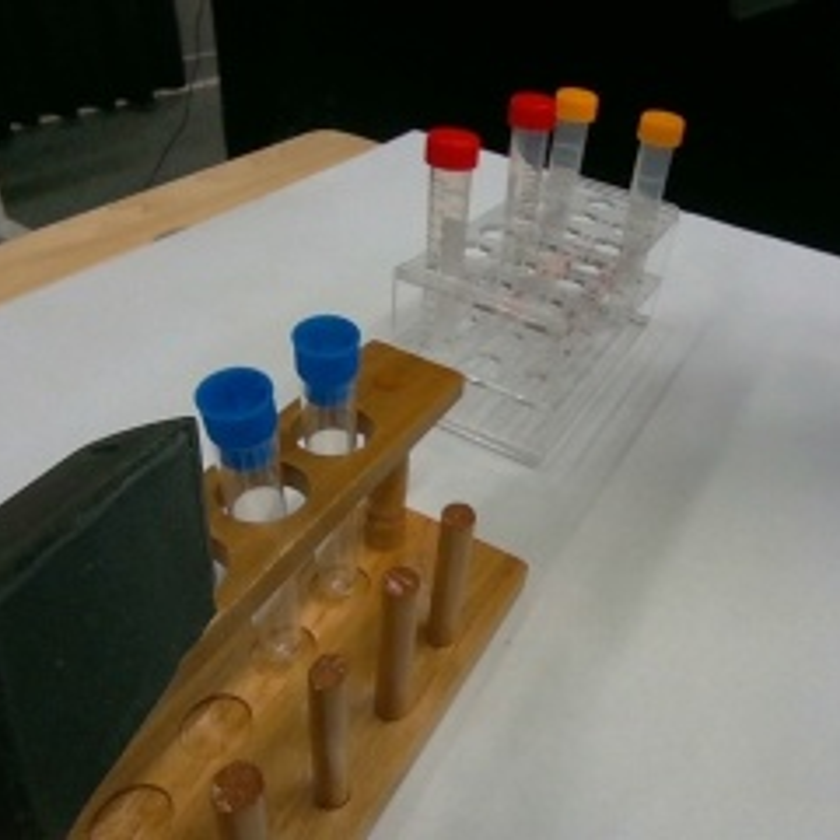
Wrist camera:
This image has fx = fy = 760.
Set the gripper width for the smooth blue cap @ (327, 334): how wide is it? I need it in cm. 1.4
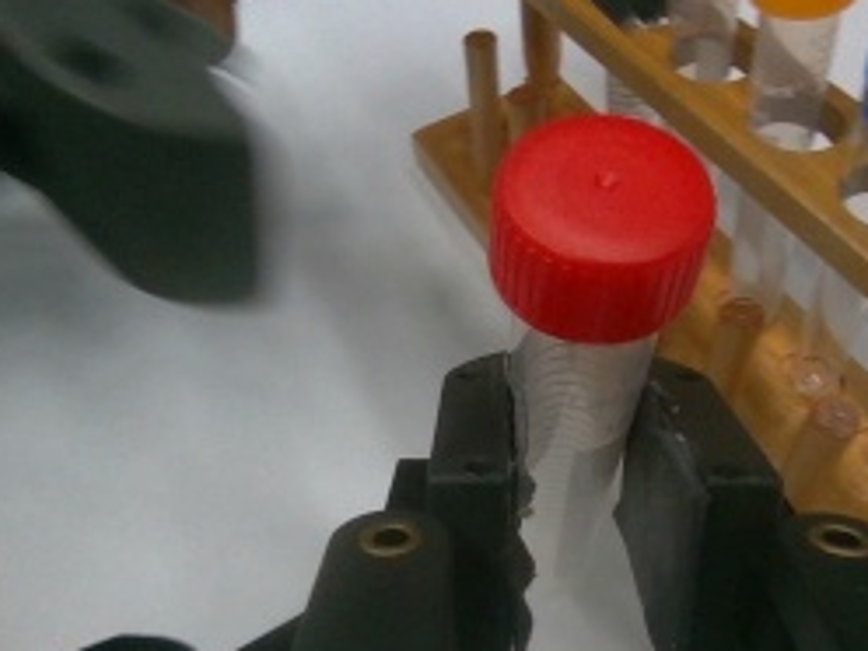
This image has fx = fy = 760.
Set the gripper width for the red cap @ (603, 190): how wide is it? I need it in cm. 1.6
